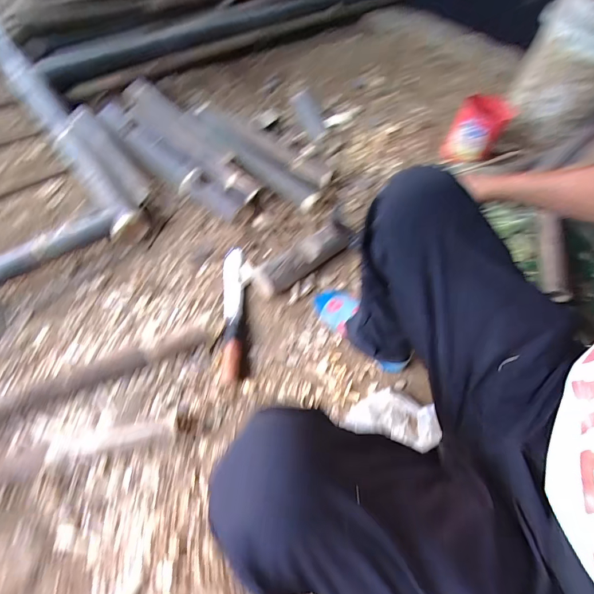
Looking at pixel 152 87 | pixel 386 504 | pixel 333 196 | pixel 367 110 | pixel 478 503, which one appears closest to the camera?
pixel 386 504

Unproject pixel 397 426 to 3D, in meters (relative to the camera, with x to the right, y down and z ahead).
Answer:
(0.186, 0.240, 0.647)

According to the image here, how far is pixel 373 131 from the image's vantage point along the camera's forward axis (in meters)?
1.183

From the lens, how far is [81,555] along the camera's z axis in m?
0.545

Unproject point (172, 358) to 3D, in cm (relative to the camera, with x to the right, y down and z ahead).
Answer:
(-25.2, 12.4, 70.8)

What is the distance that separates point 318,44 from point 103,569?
2009 mm

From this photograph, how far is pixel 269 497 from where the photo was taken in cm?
23.2

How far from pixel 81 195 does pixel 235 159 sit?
16.63 inches

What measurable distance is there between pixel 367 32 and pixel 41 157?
155.3 cm

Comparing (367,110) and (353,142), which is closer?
(353,142)

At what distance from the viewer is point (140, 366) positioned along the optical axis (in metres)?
0.697

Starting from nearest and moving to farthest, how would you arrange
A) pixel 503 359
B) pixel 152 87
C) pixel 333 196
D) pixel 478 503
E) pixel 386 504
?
pixel 386 504 → pixel 478 503 → pixel 503 359 → pixel 333 196 → pixel 152 87

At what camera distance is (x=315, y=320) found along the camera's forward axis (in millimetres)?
775

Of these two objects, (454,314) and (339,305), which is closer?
(454,314)

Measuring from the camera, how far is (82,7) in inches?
44.74

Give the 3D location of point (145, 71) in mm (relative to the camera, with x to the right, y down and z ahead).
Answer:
(-608, -905, 1398)

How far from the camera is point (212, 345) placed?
73.3 cm

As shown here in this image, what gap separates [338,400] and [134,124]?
38.65 inches

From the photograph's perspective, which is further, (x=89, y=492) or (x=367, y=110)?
(x=367, y=110)

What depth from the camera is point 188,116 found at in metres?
1.065

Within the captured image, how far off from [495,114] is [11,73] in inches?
62.03

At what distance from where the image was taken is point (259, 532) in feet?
0.746

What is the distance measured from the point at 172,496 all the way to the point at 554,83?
1457 mm
